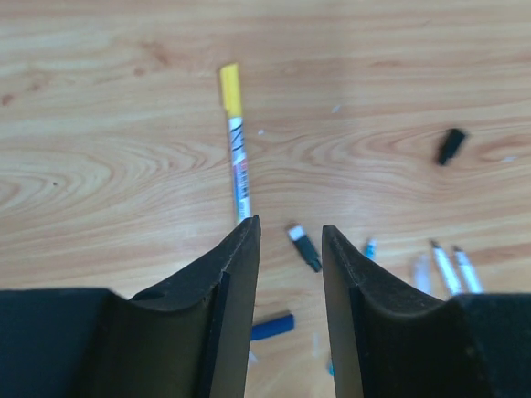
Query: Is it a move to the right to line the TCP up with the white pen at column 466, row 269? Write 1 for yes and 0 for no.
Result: 1
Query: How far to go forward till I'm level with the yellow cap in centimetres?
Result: about 15.5 cm
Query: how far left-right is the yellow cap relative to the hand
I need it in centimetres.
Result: left by 5.0 cm
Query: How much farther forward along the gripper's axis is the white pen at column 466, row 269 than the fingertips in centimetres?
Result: about 6.3 cm
